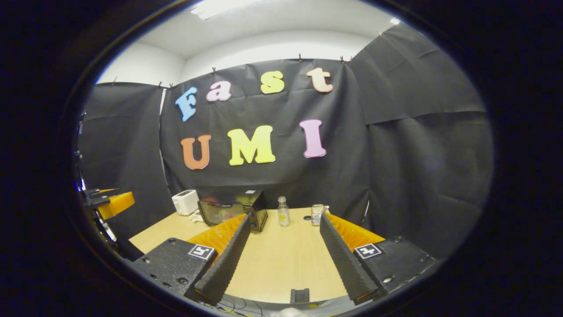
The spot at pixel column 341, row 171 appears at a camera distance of 98.2 cm.
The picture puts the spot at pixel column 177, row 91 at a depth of 87.2 cm.
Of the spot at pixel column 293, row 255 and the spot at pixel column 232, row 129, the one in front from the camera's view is the spot at pixel column 293, row 255.
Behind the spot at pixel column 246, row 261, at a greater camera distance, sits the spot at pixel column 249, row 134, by 60.7 cm.
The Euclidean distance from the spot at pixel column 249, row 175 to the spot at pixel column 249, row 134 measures 34.0 cm.
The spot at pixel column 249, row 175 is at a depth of 102.1 cm.
